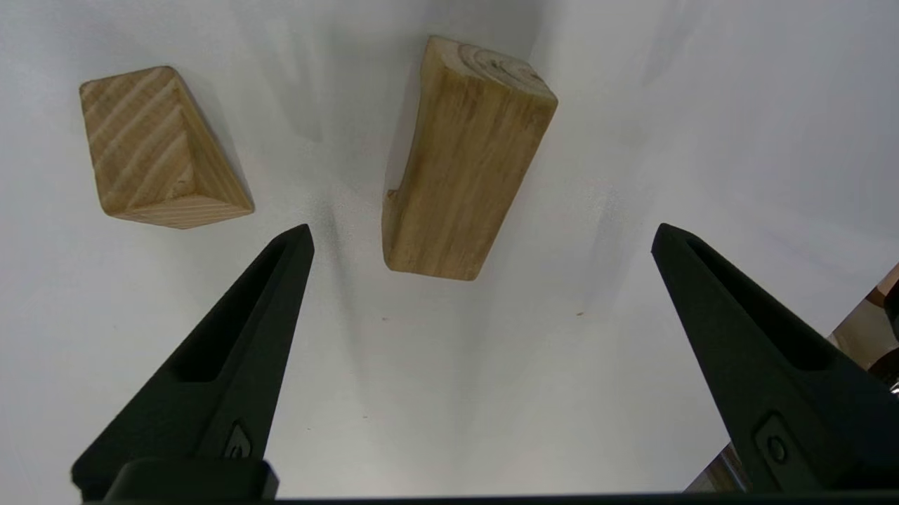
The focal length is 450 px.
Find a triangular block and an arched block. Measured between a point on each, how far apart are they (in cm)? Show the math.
Triangular block: at (158, 151), depth ≈ 11.6 cm
Arched block: at (468, 158), depth ≈ 11.4 cm
Difference across the image ≈ 8.0 cm
Depth difference = 11.6 − 11.4 = 0.2 cm
Straight-line distance = √(difference across the image² + depth difference²) = √(8.0² + 0.2²) = 8.0 cm
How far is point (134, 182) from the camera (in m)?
0.11
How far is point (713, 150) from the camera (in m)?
0.16
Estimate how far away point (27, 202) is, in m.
0.14
